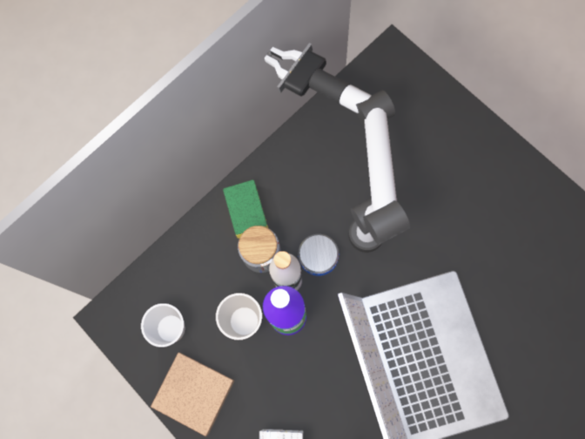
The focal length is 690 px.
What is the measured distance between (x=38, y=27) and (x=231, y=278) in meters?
1.651

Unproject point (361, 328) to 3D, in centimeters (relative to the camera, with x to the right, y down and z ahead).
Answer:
(13.1, 20.8, 132.7)

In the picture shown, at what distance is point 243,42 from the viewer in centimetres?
144.2

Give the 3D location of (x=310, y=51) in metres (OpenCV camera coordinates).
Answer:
(0.037, -0.354, 1.465)

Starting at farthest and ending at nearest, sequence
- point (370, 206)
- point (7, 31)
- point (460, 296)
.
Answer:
point (7, 31), point (460, 296), point (370, 206)

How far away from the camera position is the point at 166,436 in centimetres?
223.1

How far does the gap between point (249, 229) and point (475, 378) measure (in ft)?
1.778

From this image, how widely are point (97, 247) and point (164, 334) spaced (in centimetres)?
34.6

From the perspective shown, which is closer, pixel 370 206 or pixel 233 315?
pixel 370 206

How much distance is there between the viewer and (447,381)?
1403 millimetres

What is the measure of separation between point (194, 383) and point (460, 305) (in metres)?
0.566

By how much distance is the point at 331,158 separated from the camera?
5.048 feet

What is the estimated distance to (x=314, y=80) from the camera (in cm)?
143.3

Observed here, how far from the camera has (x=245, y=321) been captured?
1.455 meters

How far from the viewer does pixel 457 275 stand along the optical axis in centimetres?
145.5

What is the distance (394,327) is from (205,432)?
0.438 metres

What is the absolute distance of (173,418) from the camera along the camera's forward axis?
1.386 metres

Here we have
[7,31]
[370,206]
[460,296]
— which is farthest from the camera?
[7,31]

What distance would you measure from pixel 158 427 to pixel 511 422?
124.4 cm

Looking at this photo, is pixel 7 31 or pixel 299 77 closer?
pixel 299 77

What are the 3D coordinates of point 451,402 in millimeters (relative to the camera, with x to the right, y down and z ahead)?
(315, 364, 1393)

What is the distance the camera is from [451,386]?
1.400 meters
